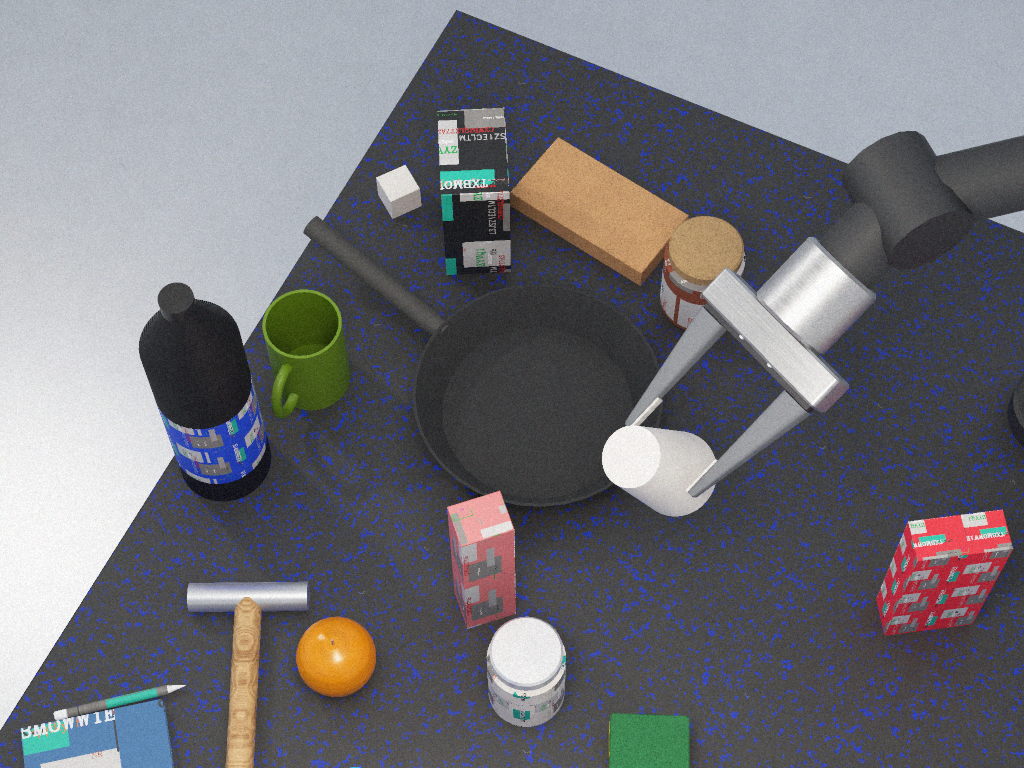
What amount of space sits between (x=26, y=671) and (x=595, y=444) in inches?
38.33

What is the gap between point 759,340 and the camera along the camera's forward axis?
5.245ft

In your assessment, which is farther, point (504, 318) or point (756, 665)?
point (504, 318)

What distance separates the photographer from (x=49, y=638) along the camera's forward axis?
256.8 cm

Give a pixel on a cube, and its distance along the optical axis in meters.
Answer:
(398, 191), 2.041 meters

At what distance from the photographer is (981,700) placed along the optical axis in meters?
1.822

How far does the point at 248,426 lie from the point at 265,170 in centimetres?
113.4

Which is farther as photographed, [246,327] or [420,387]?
[246,327]

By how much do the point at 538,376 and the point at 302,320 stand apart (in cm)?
23.7

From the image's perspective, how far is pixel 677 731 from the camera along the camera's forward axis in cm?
176.9

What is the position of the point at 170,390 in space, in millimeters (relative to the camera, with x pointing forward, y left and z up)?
(1721, 292, -6)

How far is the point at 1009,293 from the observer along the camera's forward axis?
2019mm

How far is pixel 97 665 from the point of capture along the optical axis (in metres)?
1.843

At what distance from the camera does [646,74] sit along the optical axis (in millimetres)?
2972

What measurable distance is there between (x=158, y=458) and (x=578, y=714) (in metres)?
1.037

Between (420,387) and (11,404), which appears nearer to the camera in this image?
(420,387)

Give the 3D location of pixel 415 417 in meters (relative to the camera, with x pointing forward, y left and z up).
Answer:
(1.909, 0.092, -0.032)

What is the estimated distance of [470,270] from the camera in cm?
202.7
